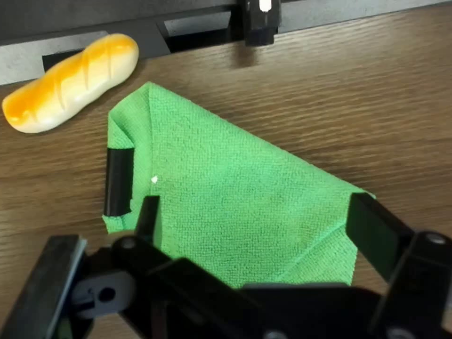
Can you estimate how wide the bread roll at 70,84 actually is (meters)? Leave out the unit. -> 0.034
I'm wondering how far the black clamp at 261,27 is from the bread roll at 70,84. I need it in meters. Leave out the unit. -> 0.131
